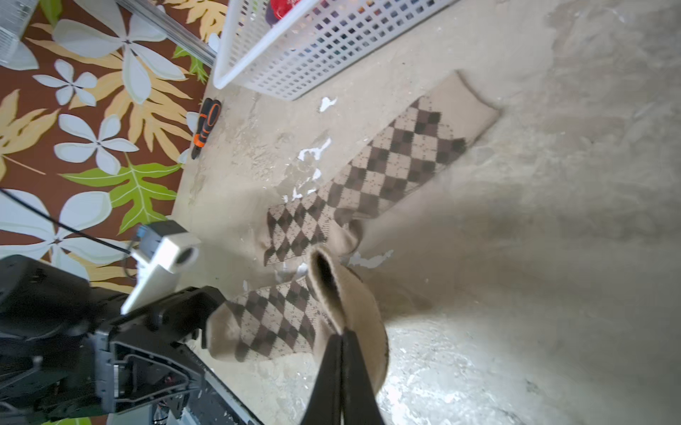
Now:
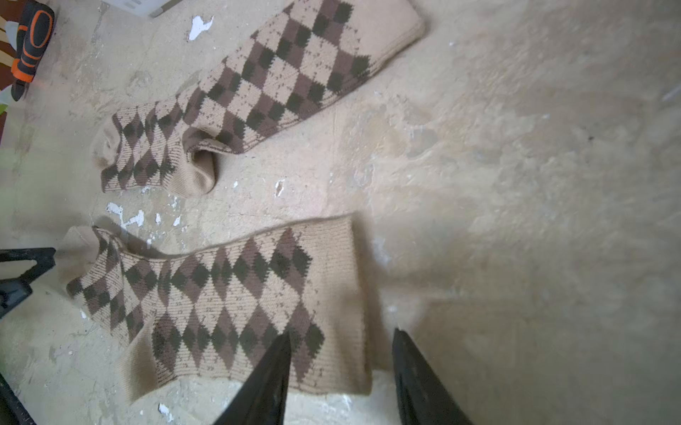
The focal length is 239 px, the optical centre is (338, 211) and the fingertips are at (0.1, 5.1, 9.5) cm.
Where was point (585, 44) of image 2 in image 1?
[583, 91]
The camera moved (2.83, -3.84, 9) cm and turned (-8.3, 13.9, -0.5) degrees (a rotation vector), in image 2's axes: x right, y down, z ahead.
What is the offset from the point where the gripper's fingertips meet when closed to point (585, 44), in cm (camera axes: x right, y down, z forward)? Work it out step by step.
In image 1: (583, 91)
Lens distortion: small
With the camera's turn undone = (583, 91) rotated by (8.3, -13.9, 0.5) degrees = (500, 74)
Shift in x = 500 - 585 = -85 px
Pixels from centre = 500 - 338 = 162 px
Depth = (focal length · move right - pixels from centre · move ahead) / shift = (239 · 2.83 - 162 · 9) / (-85) = (676.37 - 1458) / (-85) = -781.63 / (-85) = 9.2 cm
Right of the camera ≈ 9.5 cm
Down from the camera ≈ -6.0 cm
From the fingertips = (right, down, depth) - fingertips = (9.5, -6.0, 9.2) - (0.1, 5.1, 9.5) = (9.4, -11.1, -0.3) cm
Would the fingertips close on that exact spot? no
